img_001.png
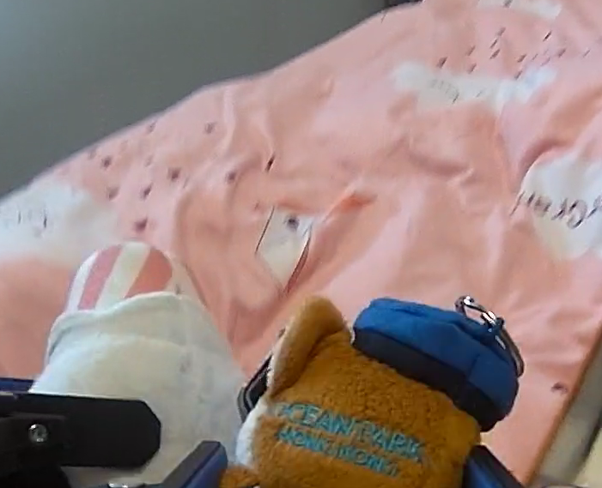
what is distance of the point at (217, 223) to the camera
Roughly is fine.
Maybe 534 millimeters.
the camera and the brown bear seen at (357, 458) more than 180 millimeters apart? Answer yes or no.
No
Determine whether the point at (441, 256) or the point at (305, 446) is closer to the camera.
Should be the point at (305, 446).
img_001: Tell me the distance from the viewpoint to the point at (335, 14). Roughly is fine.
2071 millimeters.
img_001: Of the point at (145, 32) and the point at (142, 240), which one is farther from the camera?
The point at (145, 32) is the farther one.
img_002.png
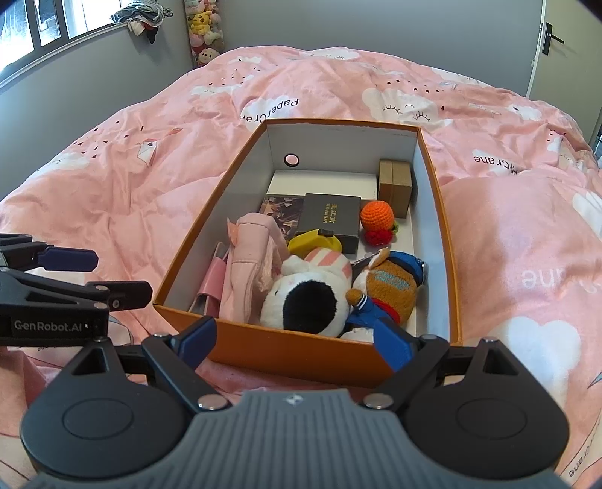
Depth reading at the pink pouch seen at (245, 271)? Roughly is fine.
Estimated at 240 millimeters.
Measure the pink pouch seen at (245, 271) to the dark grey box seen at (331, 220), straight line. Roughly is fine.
They're about 142 millimeters apart.
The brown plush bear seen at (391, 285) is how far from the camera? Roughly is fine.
Depth: 243 millimeters.
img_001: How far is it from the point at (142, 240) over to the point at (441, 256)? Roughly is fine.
Close to 238 millimeters.
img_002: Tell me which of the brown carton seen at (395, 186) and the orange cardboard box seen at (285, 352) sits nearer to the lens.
The orange cardboard box.
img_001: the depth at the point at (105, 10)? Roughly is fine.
About 1469 millimeters from the camera.
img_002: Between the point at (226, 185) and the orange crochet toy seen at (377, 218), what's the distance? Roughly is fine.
~176 millimeters
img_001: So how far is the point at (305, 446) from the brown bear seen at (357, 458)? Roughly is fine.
It's about 11 millimeters.
